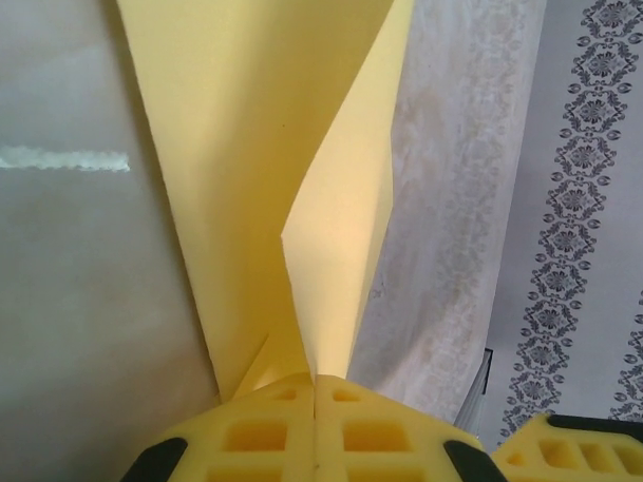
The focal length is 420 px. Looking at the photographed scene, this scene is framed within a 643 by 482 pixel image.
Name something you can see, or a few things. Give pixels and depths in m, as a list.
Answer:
- paper plane (256, 146): 0.077 m

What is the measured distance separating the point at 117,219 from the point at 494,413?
0.752 meters

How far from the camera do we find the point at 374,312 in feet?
0.542

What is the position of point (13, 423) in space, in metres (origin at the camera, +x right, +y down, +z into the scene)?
(-0.041, 0.024, 0.054)

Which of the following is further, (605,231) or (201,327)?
(605,231)

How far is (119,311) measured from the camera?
0.065 meters

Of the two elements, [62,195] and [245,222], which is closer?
[62,195]

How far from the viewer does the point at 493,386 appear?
67.5 centimetres

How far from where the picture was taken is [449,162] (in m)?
0.226

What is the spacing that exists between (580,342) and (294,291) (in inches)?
26.12

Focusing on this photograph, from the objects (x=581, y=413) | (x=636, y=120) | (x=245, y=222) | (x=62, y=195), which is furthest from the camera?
(x=581, y=413)

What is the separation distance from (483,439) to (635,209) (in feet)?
1.396

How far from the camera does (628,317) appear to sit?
0.575 meters

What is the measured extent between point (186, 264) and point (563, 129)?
25.02 inches

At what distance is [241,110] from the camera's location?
0.074 m

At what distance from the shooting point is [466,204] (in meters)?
0.286

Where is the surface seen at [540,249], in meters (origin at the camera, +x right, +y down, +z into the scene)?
(0.320, 0.012, 0.612)

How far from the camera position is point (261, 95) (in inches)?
2.98
